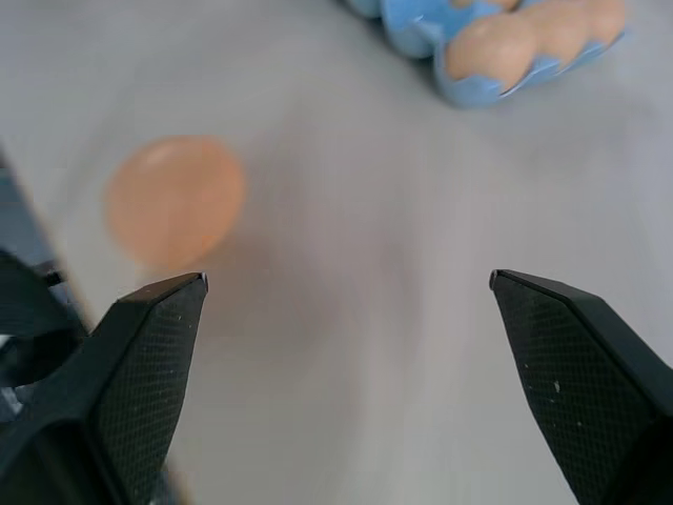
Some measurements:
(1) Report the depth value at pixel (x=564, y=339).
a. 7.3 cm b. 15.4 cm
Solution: a. 7.3 cm
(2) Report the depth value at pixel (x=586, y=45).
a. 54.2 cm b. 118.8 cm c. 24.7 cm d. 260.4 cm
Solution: c. 24.7 cm
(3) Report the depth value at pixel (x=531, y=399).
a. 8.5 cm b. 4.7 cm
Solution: a. 8.5 cm
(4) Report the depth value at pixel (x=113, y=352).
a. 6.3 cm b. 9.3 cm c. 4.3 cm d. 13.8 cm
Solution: a. 6.3 cm
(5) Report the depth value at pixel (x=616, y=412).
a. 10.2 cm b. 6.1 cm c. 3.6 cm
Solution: b. 6.1 cm
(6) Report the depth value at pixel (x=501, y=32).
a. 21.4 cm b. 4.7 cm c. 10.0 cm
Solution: a. 21.4 cm
